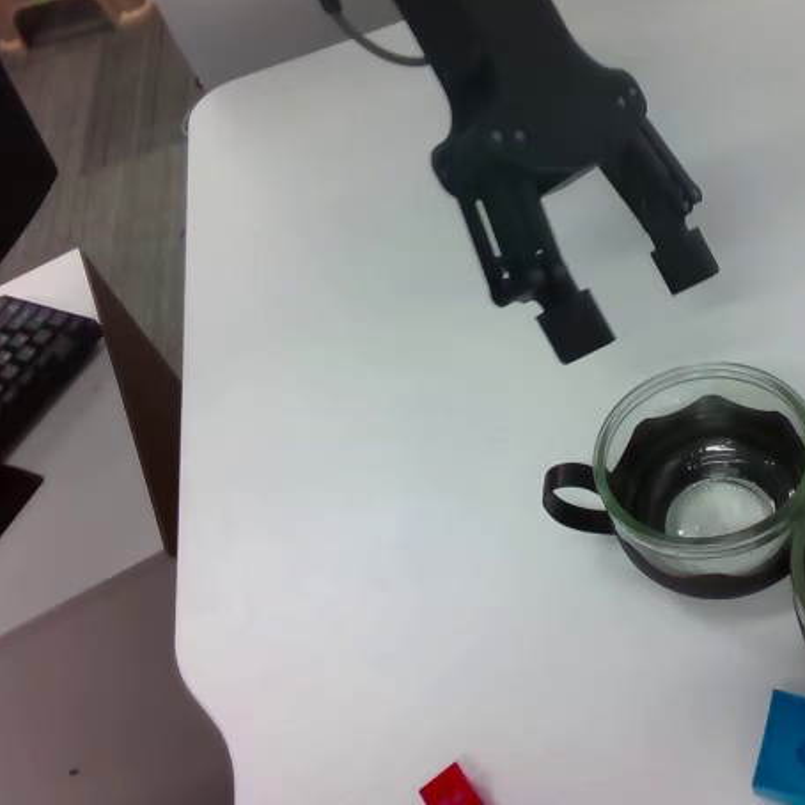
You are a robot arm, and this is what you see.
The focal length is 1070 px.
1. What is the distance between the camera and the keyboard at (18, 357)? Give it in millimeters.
850 mm
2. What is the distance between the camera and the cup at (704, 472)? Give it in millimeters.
402 mm
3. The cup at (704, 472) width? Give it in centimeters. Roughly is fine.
8 cm
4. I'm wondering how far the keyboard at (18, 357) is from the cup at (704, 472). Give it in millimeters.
646 mm
